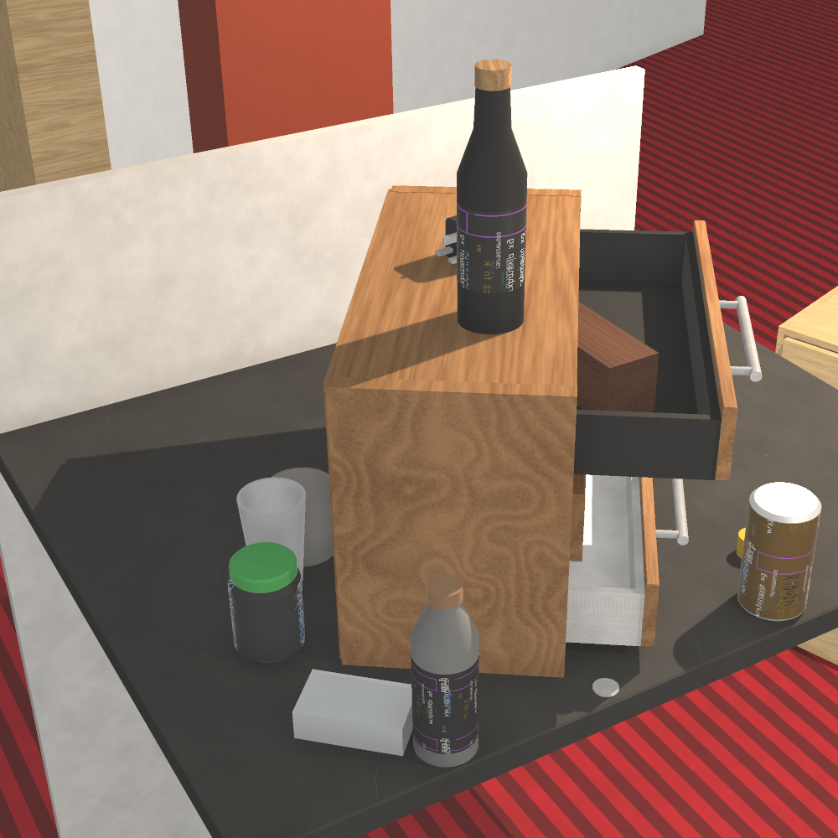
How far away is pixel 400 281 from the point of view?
133.8cm

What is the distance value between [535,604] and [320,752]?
228 millimetres

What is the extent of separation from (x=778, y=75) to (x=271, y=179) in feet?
14.313

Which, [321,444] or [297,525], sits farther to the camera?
[321,444]

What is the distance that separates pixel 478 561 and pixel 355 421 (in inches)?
6.77

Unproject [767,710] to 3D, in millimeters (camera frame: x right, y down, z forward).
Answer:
(613, 513, 2485)

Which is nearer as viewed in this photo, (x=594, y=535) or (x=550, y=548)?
(x=550, y=548)

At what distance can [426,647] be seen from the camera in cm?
114.2

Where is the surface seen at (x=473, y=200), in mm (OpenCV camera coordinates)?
(46, -183, 1182)

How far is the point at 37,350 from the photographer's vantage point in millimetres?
1661

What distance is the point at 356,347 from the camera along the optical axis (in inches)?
48.19

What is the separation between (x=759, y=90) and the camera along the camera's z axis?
546.3cm

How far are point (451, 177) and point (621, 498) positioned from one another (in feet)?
1.813

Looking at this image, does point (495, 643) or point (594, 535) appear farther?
point (594, 535)

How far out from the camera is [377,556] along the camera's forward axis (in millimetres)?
1246

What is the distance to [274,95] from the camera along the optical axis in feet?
7.691

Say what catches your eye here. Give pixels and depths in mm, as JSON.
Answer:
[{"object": "bottle", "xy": [445, 676], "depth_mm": 1148}]

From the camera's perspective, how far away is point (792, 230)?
430.0 cm
